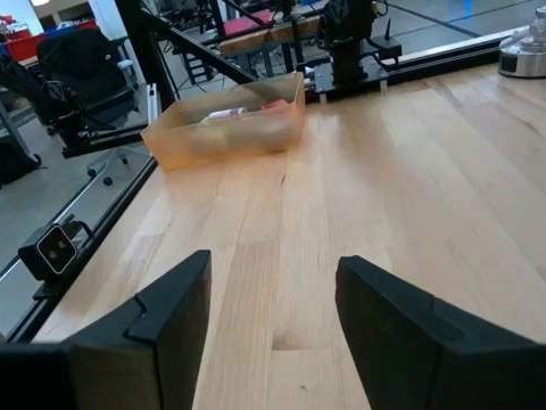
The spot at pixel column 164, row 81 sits 71.1 centimeters from the camera.
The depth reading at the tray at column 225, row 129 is 54.6 centimeters.
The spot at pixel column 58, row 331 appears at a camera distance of 32.6 centimeters.
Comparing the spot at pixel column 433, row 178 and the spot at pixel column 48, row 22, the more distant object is the spot at pixel column 48, row 22.
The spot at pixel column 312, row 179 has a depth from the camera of 46.1 centimeters.
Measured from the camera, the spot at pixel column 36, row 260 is 37.0 centimeters away.
